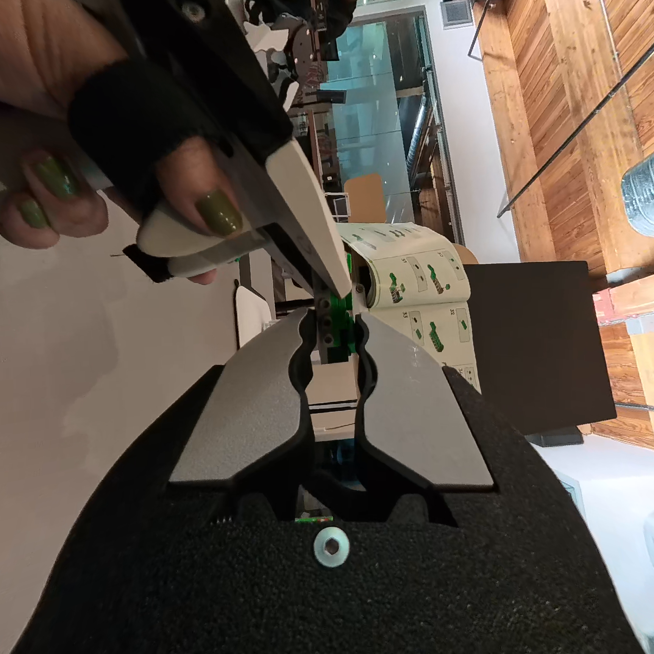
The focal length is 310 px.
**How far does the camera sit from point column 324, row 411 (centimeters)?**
about 157.1 cm

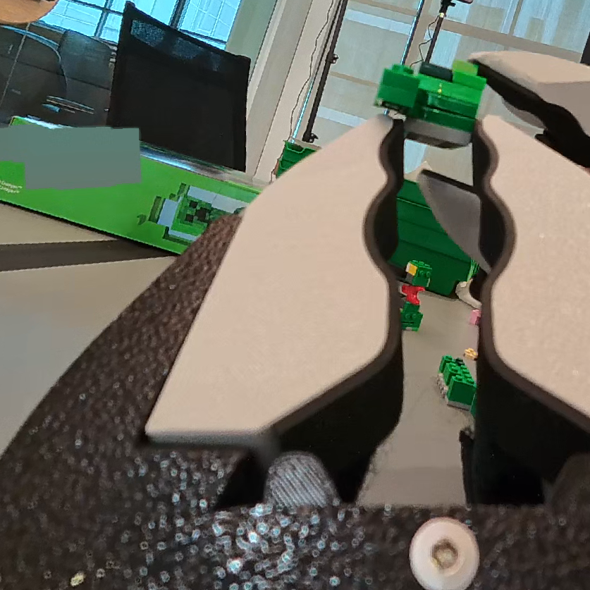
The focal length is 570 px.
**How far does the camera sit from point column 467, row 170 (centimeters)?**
about 82.4 cm

